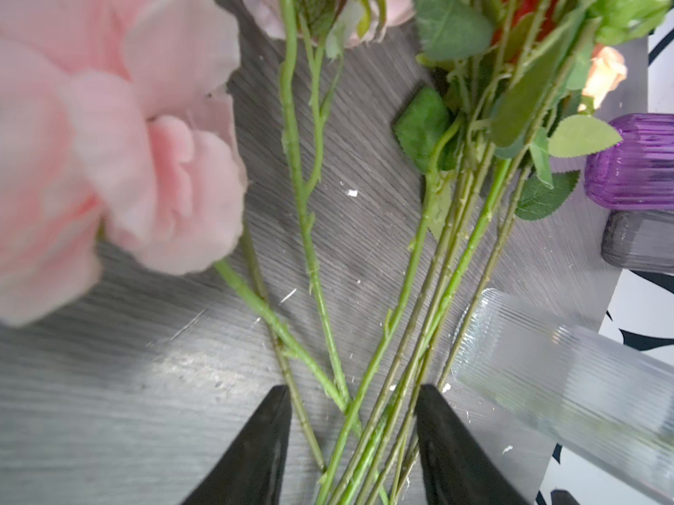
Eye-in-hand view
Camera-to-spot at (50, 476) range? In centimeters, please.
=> The spot at (50, 476) sits about 10.3 centimeters away.
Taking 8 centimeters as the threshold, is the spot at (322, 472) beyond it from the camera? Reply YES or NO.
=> YES
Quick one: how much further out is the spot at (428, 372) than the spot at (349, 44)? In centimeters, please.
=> Estimated 11.9 centimeters.
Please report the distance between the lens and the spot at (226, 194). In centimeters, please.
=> It's roughly 6.4 centimeters from the lens.
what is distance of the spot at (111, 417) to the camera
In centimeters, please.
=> That's 10.9 centimeters.
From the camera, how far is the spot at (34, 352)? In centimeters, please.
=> The depth is 9.3 centimeters.
